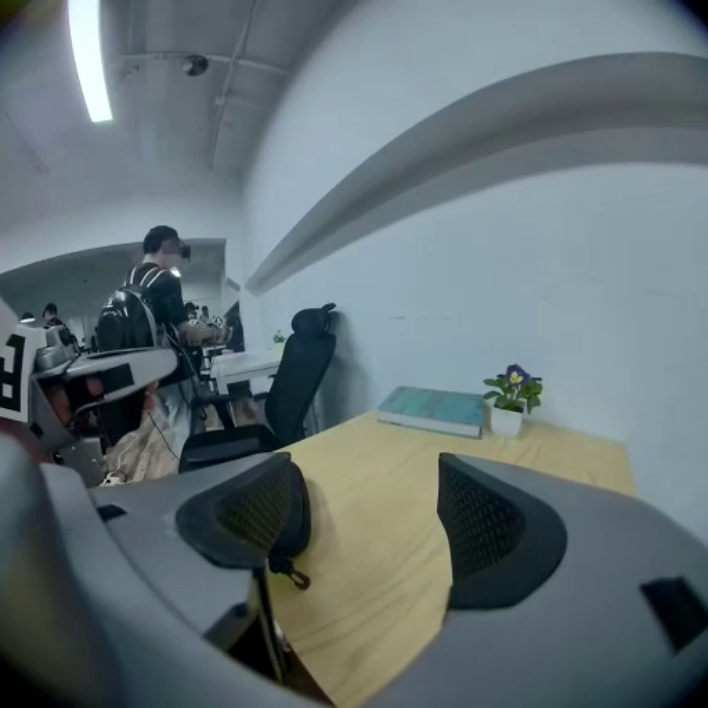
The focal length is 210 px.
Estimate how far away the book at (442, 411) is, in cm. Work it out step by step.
Physical size ~ 24.7 cm
Edges: (383, 403), (483, 417)
Size in the image = sqrt((483 - 383)**2 + (417 - 403)**2) = 101 px
Depth = focal length * physical size / size in the image = 210 * 24.7 / 101 = 51.4 cm
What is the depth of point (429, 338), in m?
0.659
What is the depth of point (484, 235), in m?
0.462
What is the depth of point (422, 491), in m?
0.290
